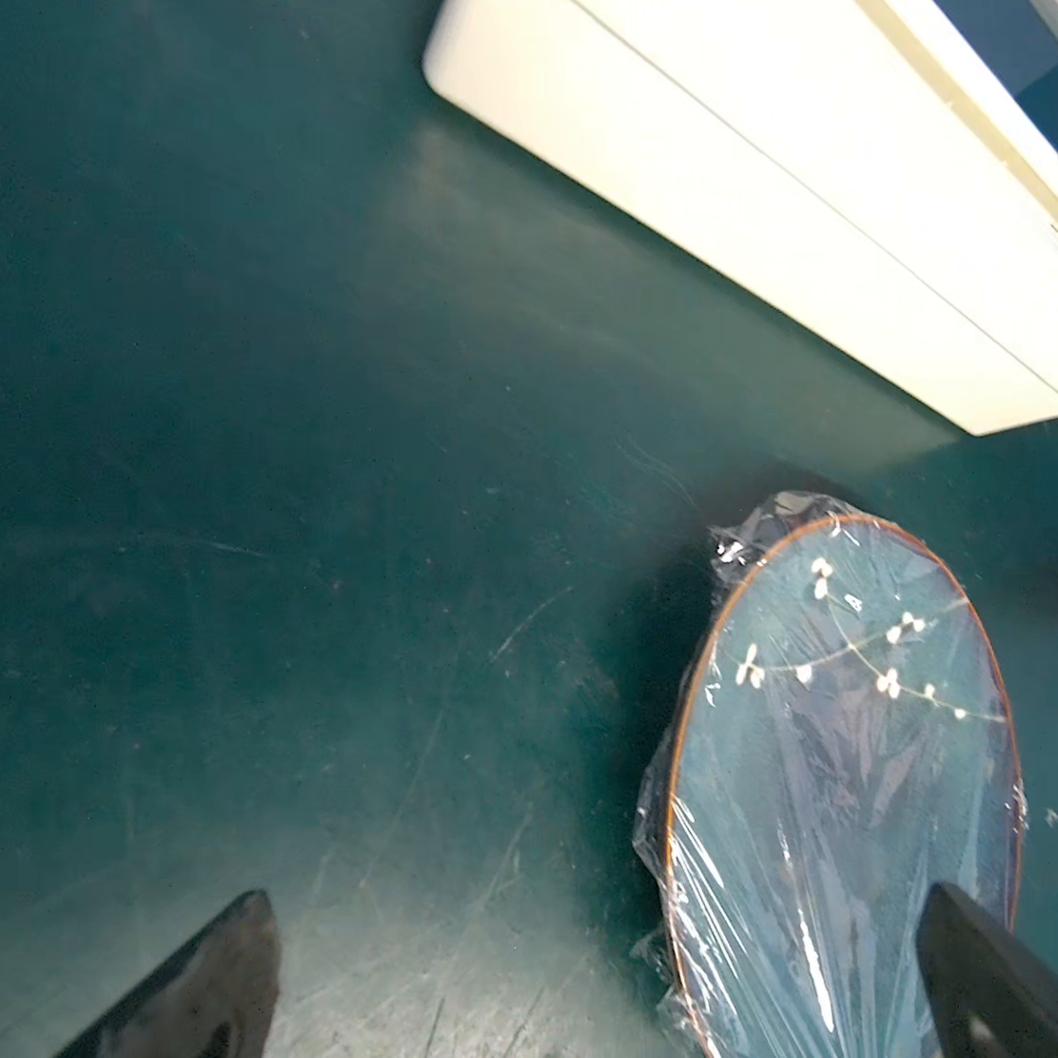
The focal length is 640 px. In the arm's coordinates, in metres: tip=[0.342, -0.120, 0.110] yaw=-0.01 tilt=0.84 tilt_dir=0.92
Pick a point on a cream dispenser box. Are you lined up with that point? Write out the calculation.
Cream dispenser box: pixel (785, 164)
Spot straight below the gripper: (404, 763)
Offset right in the picture ≈ 0.095 m
Offset up in the picture ≈ 0.171 m
Picture right, in the arm's axes = (cos(yaw), sin(yaw)) = (cos(-0.01), sin(-0.01)) = (1.000, -0.010)
Picture up, in the arm's axes = (-sin(yaw), cos(yaw)) = (0.010, 1.000)
Move = offset right × picture right + offset up × picture up = 0.095 × (1.000, -0.010) + 0.171 × (0.010, 1.000) = (0.097, 0.170) m
Target = tip + move = (0.342, -0.120) + (0.097, 0.170) = (0.439, 0.050) m
Length of the move = √(0.097² + 0.170²) = 0.196 m
Lined up (within 0.02 m)? 0.196 ≥ 0.02, so no
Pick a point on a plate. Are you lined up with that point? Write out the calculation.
Plate: pixel (844, 774)
Spot straight below the gripper: (404, 763)
Offset right in the picture ≈ 0.167 m
Offset up in the picture ≈ -0.020 m
Picture right, in the arm's axes = (cos(yaw), sin(yaw)) = (cos(-0.01), sin(-0.01)) = (1.000, -0.010)
Picture up, in the arm's axes = (-sin(yaw), cos(yaw)) = (0.010, 1.000)
Move = offset right × picture right + offset up × picture up = 0.167 × (1.000, -0.010) + (-0.020) × (0.010, 1.000) = (0.167, -0.022) m
Target = tip + move = (0.342, -0.120) + (0.167, -0.022) = (0.509, -0.142) m
Length of the move = √(0.167² + (-0.022)²) = 0.168 m
Lined up (within 0.02 m)? 0.168 ≥ 0.02, so no
